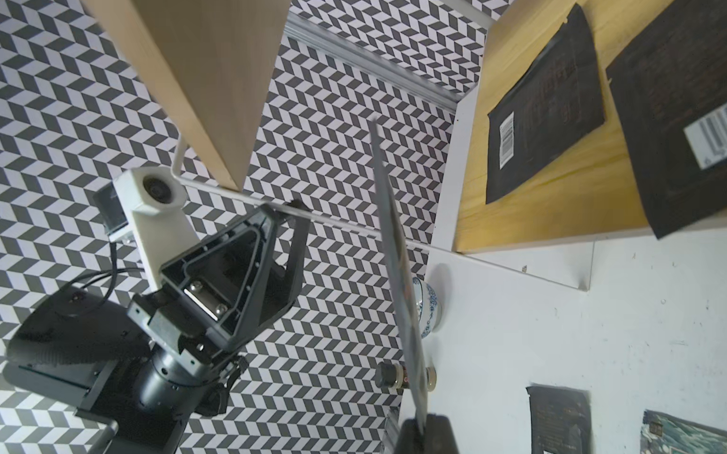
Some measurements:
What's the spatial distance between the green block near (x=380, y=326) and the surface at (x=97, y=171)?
I can't answer that: there isn't a green block in the photo.
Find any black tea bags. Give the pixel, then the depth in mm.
(x=559, y=442), 272 mm
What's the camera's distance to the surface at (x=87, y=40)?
Maybe 615 mm.
